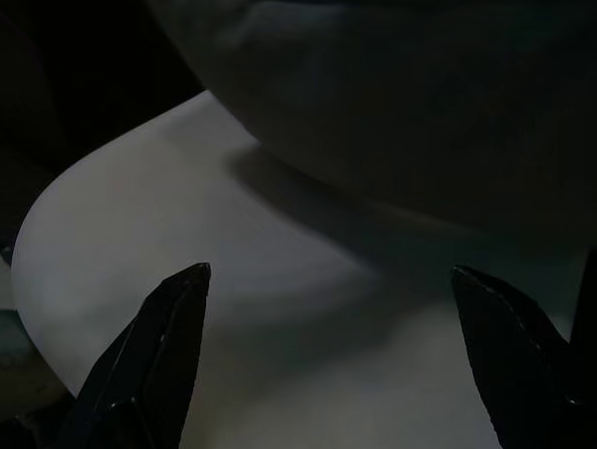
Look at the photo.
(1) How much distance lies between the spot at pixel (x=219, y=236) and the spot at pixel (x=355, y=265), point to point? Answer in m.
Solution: About 0.119 m
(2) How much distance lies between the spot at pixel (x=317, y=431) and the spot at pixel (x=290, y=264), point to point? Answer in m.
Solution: About 0.131 m
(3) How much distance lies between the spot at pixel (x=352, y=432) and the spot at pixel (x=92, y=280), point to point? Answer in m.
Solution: About 0.220 m
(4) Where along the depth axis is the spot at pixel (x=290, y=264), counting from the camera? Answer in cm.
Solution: About 33.4 cm
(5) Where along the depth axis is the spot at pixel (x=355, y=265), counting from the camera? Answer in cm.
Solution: About 33.2 cm
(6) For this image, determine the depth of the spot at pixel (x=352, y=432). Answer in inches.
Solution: About 9.4 in
